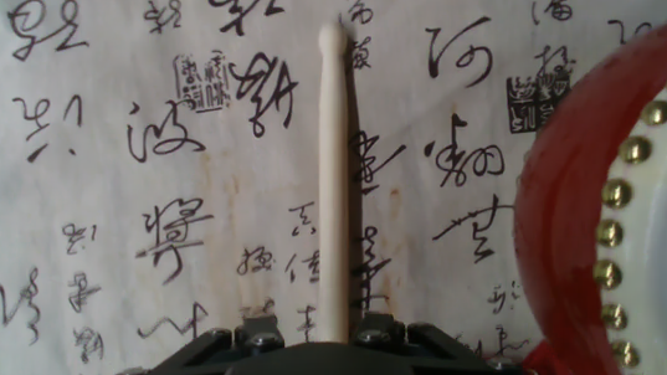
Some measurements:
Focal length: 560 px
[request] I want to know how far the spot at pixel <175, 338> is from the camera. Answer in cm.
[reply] 30.0 cm
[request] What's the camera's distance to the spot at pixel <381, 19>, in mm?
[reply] 282 mm
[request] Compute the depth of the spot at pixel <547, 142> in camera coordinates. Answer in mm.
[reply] 232 mm
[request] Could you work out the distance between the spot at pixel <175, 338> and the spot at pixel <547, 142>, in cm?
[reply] 20.9 cm
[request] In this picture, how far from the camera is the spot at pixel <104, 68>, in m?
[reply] 0.291 m
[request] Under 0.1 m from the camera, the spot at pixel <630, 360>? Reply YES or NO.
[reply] NO
